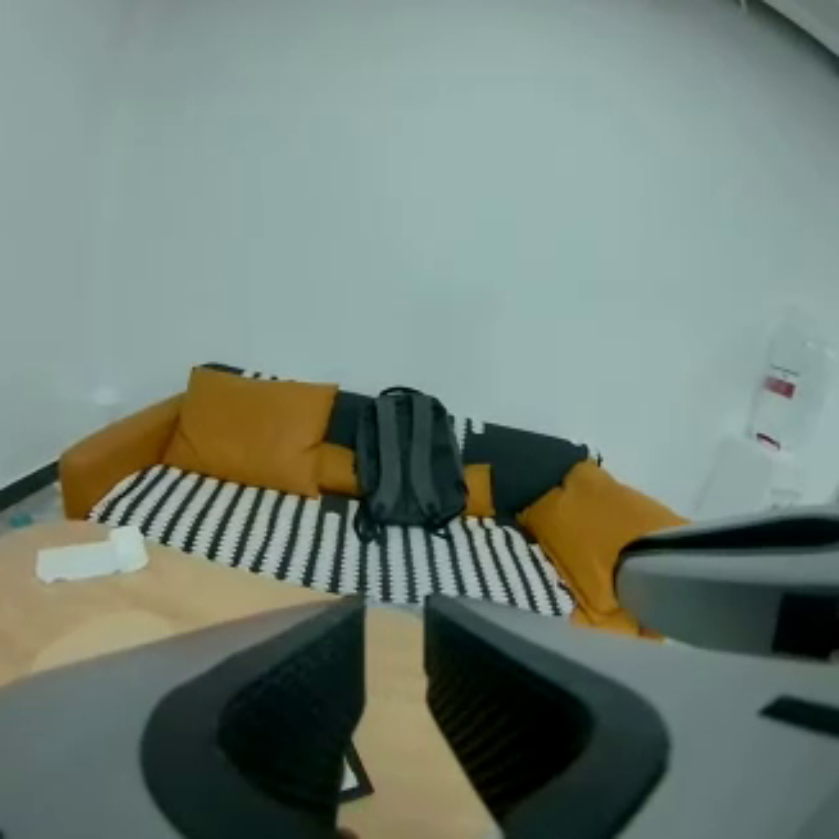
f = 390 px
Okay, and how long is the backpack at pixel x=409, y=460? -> About 463 mm
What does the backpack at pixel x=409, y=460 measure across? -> About 322 mm
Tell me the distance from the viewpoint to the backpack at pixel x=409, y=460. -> About 1198 mm
